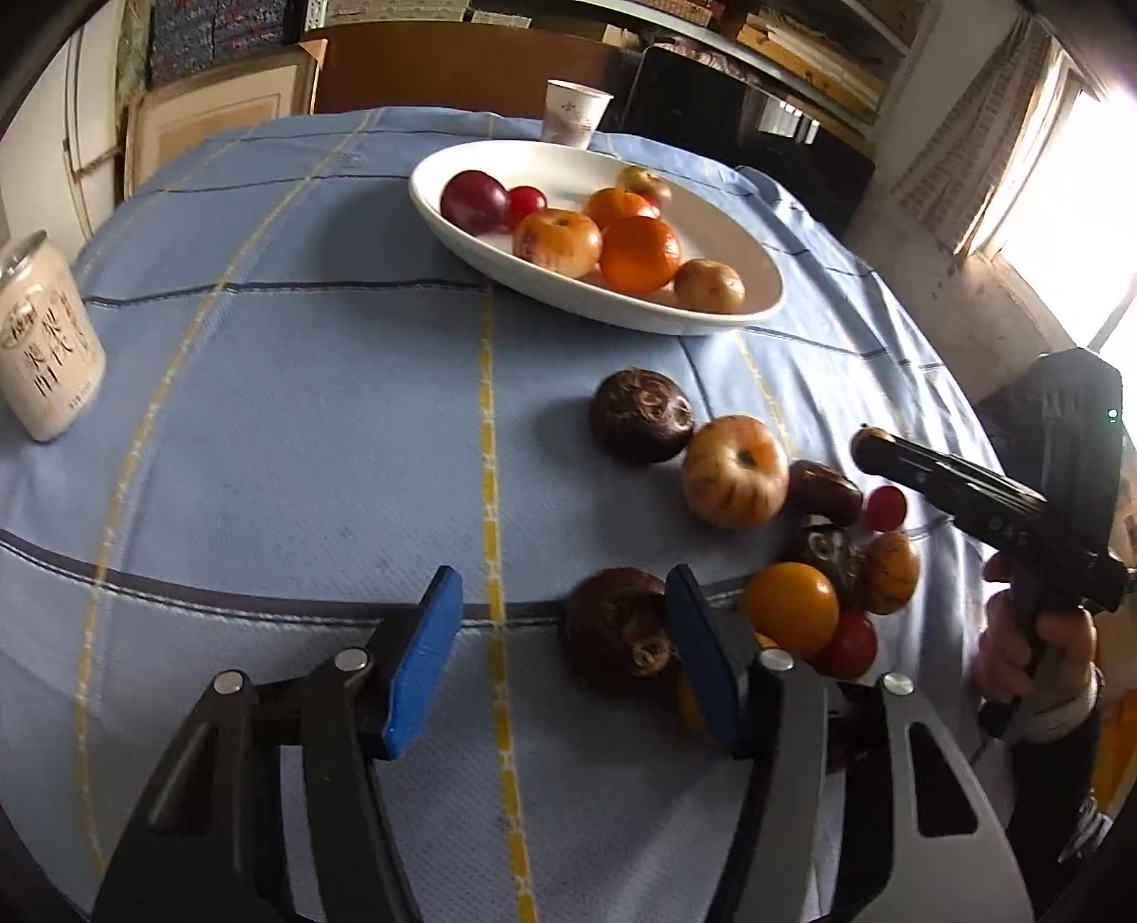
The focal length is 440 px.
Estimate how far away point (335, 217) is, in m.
0.229
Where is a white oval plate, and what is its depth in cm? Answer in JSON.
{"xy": [566, 175], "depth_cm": 31.3}
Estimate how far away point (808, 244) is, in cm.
44.2
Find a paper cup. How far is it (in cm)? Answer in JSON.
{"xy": [574, 107], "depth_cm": 34.2}
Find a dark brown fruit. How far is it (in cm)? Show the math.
Pixel: (641, 414)
Endpoints: (595, 394), (689, 440)
Size in pixels = sqrt((689 - 595)^2 + (440 - 394)^2) = 105 px
Actual size ≈ 4.2 cm
Depth = focal length * actual size / size in pixels = 440 * 4.2 / 105 = 17.6 cm
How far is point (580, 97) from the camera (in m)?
0.332
